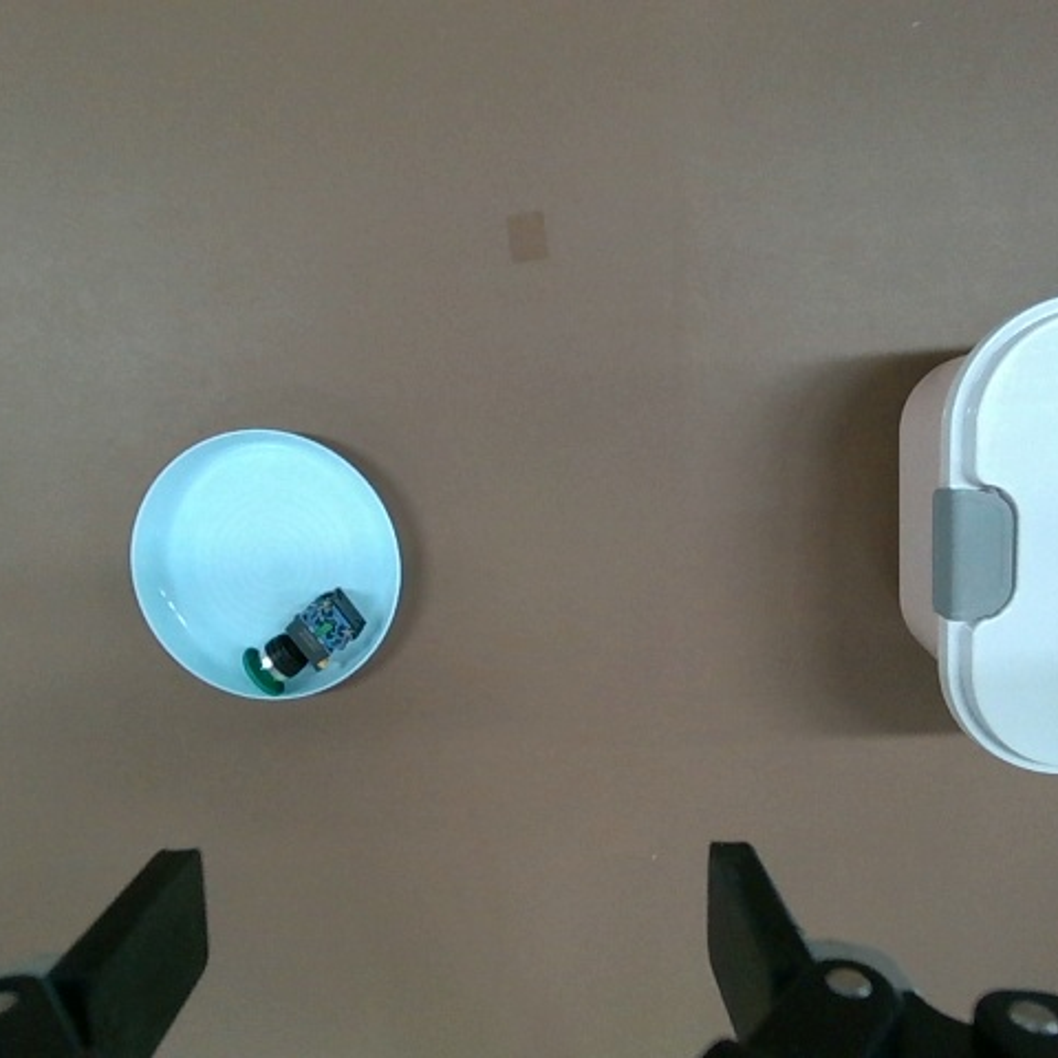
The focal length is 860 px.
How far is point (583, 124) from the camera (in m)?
0.53
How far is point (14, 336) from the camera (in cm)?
57.5
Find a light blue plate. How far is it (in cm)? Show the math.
Position in the image: (256, 523)
Edge pixels: (174, 656), (358, 472)
Span in pixels = sqrt((358 - 174)^2 + (656 - 472)^2) = 260 px
True span ≈ 18.4 cm
Distance = focal length * true span / span in pixels = 860 * 18.4 / 260 = 60.9 cm
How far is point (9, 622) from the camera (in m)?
0.61
